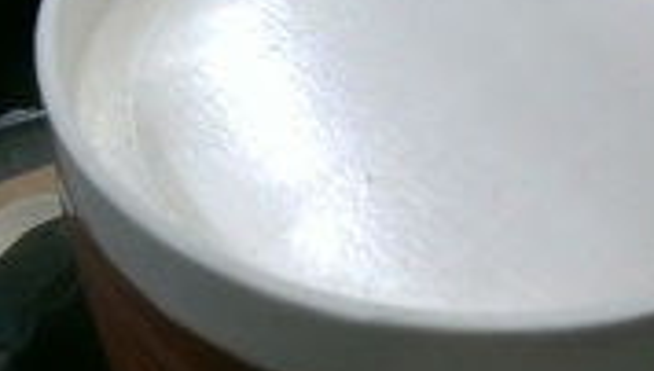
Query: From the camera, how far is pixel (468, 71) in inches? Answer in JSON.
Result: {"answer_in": 2.9}
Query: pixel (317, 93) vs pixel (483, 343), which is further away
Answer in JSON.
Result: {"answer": "pixel (317, 93)"}
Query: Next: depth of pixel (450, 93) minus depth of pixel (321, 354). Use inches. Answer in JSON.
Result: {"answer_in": 0.8}
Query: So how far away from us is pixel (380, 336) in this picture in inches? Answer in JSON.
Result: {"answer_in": 1.9}
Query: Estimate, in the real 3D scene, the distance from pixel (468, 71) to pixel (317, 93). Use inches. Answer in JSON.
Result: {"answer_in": 0.5}
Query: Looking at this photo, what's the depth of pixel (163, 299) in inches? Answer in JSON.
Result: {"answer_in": 2.2}
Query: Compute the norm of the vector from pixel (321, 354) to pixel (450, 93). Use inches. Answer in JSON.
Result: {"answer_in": 1.2}
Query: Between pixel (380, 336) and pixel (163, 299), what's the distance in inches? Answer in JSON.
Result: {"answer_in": 0.6}
